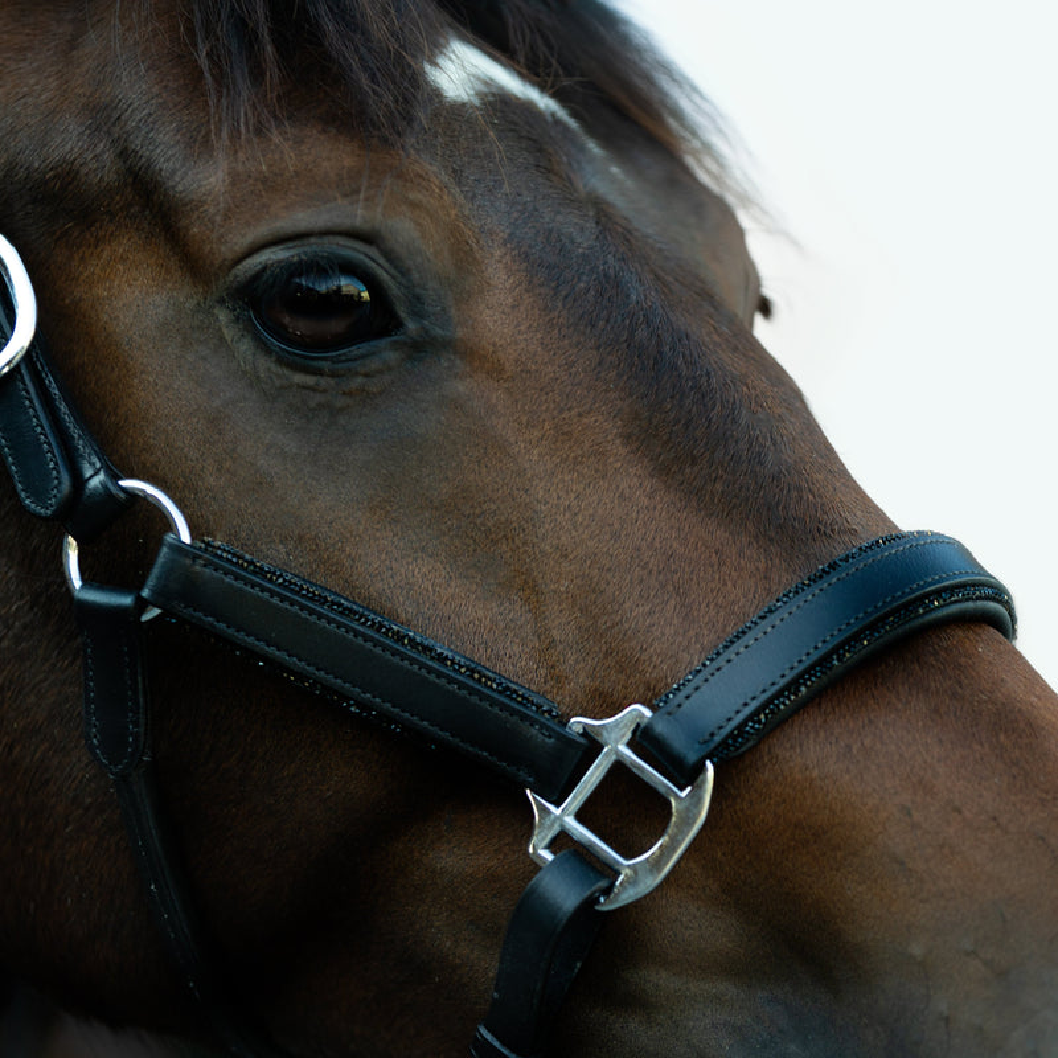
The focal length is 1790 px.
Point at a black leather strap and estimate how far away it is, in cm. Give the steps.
Position in the image: (369, 663)
Edge pixels: (159, 560), (583, 766)
Span in the image = sqrt((583 - 159)^2 + (766 - 560)^2) = 471 px
Physical span ≈ 13.5 cm
Distance = focal length * physical span / span in the image = 1790 * 13.5 / 471 = 51.3 cm
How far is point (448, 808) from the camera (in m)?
0.525
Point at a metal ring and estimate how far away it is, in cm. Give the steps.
Position in the image: (159, 504)
Edge pixels: (66, 582), (172, 501)
Span in the image = sqrt((172 - 66)^2 + (582 - 501)^2) = 133 px
Physical span ≈ 3.9 cm
Distance = focal length * physical span / span in the image = 1790 * 3.9 / 133 = 52.5 cm
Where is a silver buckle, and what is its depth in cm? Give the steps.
Position in the image: (587, 784)
Edge pixels: (616, 716), (630, 901)
Span in the image = sqrt((630 - 616)^2 + (901 - 716)^2) = 186 px
Physical span ≈ 5.2 cm
Distance = focal length * physical span / span in the image = 1790 * 5.2 / 186 = 50.0 cm
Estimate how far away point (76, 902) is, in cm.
55.0
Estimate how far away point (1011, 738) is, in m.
0.490
